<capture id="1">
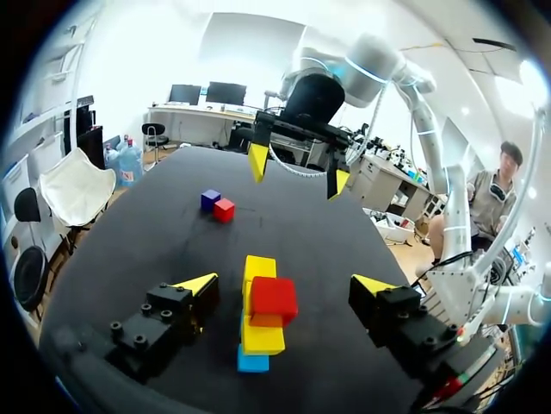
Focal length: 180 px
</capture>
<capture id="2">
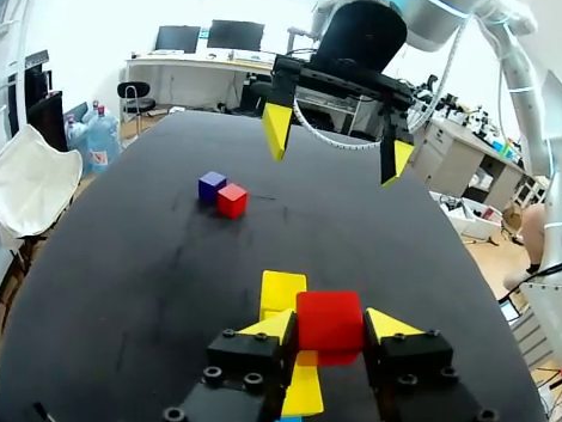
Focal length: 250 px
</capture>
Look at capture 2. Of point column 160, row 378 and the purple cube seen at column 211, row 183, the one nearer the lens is point column 160, row 378.
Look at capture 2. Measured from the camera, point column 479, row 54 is 203 cm away.
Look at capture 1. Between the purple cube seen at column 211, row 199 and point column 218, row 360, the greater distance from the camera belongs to the purple cube seen at column 211, row 199.
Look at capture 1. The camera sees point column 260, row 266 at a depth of 17 cm.
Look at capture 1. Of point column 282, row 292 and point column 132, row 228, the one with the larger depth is point column 132, row 228.
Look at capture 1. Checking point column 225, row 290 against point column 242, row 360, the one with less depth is point column 242, row 360.
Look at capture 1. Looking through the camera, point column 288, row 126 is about 23 cm away.
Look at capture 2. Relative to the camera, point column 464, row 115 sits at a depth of 222 cm.
